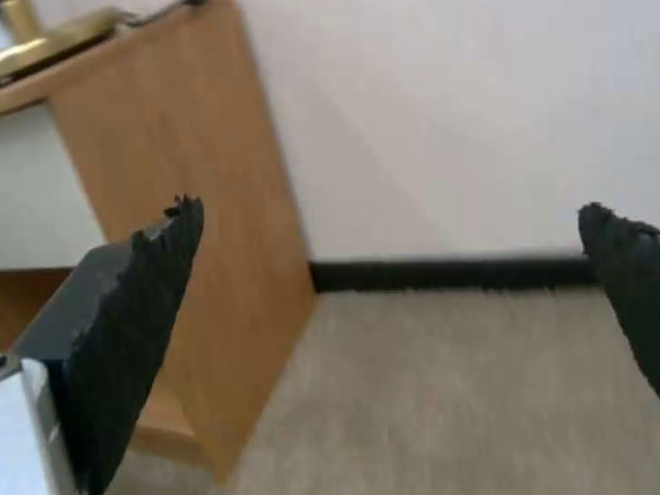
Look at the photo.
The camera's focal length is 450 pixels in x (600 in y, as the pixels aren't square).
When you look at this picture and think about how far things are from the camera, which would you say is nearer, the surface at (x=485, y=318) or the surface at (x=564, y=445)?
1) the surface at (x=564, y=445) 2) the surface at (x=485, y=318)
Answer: 1)
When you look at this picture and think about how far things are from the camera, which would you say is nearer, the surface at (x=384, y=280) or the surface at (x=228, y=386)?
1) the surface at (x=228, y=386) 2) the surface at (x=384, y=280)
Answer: 1)
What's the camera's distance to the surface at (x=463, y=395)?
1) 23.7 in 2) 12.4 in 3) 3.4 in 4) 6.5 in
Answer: 1)
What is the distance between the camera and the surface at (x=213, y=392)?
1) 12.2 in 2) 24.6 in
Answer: 2)
